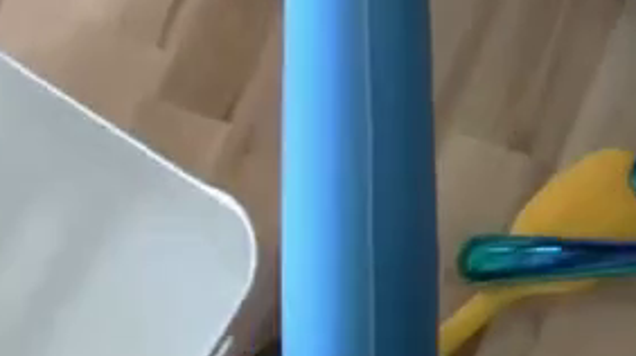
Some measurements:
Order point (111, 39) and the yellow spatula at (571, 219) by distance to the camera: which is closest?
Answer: Between the yellow spatula at (571, 219) and point (111, 39), the nearer to the camera turns out to be the yellow spatula at (571, 219).
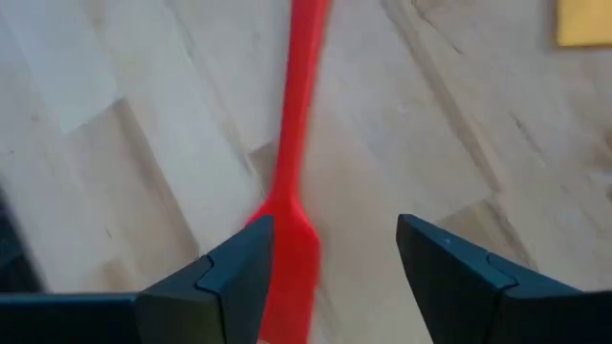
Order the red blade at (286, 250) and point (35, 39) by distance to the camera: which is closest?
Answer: Between point (35, 39) and the red blade at (286, 250), the nearer to the camera turns out to be the red blade at (286, 250).
